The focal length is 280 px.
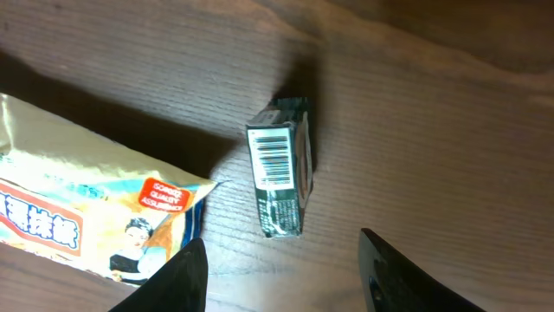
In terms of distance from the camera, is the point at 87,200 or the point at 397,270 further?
the point at 87,200

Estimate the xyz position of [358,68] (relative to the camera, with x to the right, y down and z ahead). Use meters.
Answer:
(0.053, -0.055, 0.177)

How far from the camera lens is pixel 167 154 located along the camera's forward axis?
0.205 meters

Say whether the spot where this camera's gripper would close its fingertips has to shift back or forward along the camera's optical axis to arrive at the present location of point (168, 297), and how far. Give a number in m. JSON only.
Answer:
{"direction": "back", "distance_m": 0.029}

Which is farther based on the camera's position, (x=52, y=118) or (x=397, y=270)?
(x=52, y=118)

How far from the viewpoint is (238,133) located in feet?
0.647

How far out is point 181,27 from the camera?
0.171 m

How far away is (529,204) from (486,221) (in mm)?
32

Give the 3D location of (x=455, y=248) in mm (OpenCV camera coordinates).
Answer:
(149, 77, 228)

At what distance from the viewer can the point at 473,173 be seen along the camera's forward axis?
202 mm

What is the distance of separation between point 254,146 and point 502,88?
16.9 cm

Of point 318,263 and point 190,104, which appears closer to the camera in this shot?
point 190,104

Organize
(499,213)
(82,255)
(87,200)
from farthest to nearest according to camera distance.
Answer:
(499,213) > (82,255) > (87,200)

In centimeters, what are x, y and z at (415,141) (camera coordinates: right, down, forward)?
(9.8, -0.9, 19.5)

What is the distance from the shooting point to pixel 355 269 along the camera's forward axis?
24.1 centimetres

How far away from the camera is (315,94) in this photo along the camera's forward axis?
185 millimetres

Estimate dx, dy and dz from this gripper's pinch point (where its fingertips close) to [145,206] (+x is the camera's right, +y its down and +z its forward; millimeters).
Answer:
(-76, -4, 71)

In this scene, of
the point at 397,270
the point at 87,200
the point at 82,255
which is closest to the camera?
the point at 397,270

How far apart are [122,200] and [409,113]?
0.189m

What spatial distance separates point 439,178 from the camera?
0.672ft

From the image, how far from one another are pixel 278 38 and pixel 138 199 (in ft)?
0.420

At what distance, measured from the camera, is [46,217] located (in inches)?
6.89

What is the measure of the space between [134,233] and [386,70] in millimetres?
190

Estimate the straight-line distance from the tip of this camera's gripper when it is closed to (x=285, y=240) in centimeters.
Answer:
14.2

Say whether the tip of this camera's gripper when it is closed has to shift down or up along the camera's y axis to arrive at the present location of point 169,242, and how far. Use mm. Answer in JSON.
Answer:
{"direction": "down", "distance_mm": 26}

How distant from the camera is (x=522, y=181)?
20.3 cm

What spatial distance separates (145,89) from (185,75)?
0.030 metres
